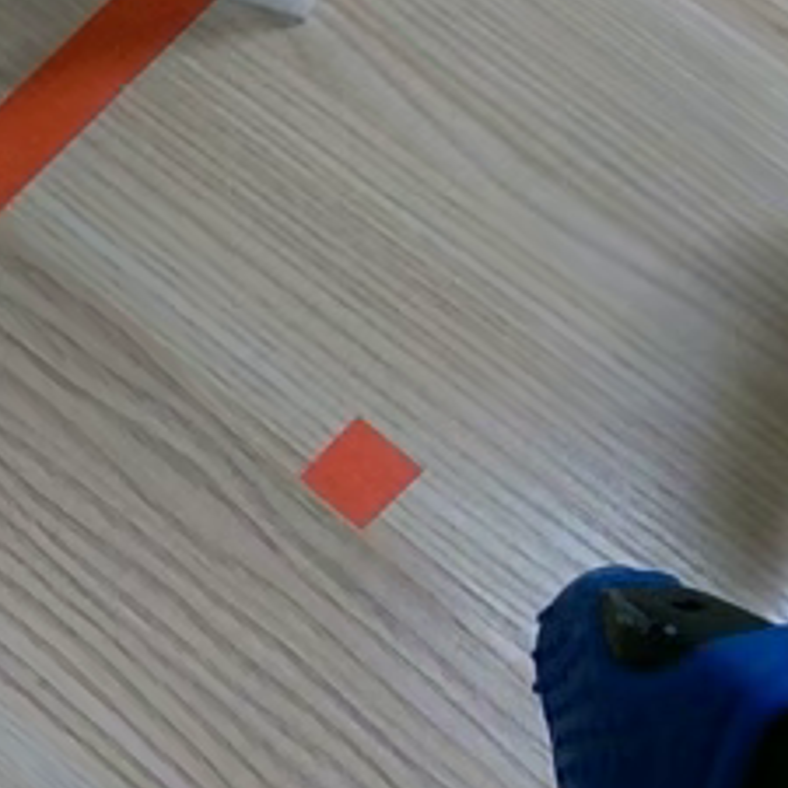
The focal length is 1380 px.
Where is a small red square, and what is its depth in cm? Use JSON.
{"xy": [358, 474], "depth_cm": 31.5}
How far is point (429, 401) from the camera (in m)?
0.320
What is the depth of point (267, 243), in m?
0.330
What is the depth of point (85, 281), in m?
0.326
